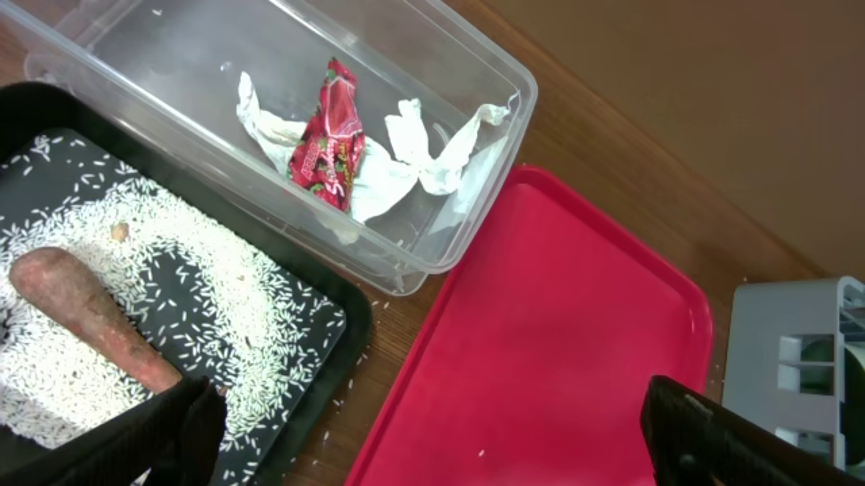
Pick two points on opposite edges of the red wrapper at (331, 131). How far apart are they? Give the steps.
Actual span ≈ 4.6 cm
Opposite edges: (307, 122), (364, 145)
Span in pixels = √((364 - 307)² + (145 - 122)²) = 61 px
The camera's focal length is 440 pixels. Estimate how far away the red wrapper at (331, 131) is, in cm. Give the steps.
Depth = focal length × actual span / span in pixels = 440 × 4.6 / 61 = 33.2 cm
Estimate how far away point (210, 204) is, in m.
0.318
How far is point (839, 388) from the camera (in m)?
0.398
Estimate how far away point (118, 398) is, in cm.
27.5
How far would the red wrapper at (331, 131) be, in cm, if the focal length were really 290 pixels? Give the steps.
Depth = focal length × actual span / span in pixels = 290 × 4.6 / 61 = 21.9 cm
